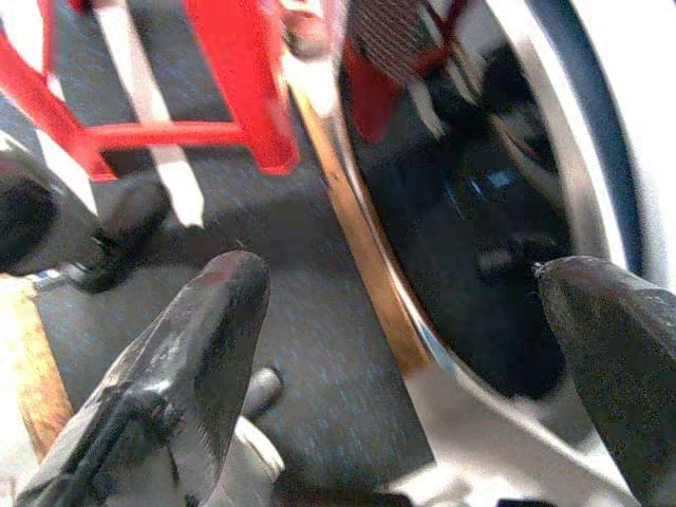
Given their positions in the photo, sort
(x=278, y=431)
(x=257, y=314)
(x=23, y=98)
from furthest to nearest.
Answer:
(x=278, y=431) → (x=23, y=98) → (x=257, y=314)

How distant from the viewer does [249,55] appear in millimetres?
439

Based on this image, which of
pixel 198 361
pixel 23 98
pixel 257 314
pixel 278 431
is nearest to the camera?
pixel 198 361

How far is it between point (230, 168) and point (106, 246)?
0.217 m

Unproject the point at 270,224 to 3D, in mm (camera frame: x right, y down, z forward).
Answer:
(-108, -38, 682)

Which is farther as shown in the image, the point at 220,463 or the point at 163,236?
the point at 163,236

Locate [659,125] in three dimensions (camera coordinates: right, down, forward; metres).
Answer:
(0.121, -0.047, 0.161)

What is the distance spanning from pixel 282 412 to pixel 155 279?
28.5cm

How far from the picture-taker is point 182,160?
2.248 ft

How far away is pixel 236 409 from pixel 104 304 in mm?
670

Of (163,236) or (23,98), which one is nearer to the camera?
(23,98)

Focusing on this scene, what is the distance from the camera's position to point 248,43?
0.423m

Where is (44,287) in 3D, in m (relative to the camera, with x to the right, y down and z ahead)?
(-0.454, 0.061, 0.657)

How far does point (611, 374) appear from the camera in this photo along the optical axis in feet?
0.256

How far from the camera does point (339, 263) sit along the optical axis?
683 mm

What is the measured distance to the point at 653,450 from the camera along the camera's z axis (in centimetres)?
6.8

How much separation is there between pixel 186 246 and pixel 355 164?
11.55 inches

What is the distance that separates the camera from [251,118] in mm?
550

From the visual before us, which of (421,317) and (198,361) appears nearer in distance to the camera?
(198,361)

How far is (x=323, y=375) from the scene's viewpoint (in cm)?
66.6

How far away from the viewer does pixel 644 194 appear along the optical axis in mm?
176

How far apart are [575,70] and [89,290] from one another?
2.228ft

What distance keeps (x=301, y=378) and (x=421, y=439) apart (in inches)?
8.40
